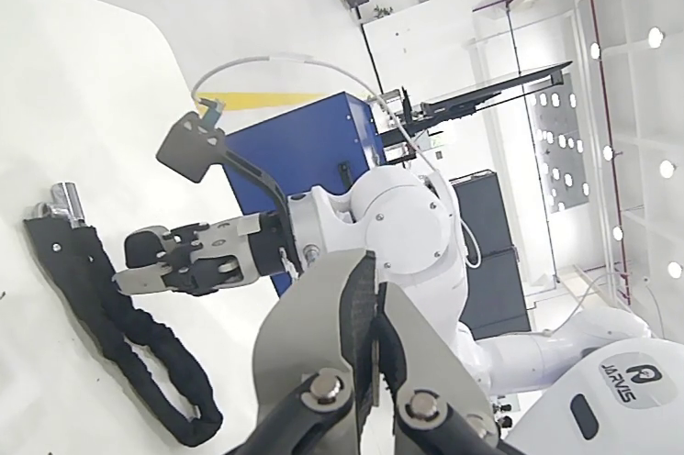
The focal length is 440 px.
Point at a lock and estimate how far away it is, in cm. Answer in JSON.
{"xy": [119, 334], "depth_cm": 39.0}
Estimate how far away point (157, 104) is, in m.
0.584
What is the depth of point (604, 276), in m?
6.771
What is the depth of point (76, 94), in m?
0.434
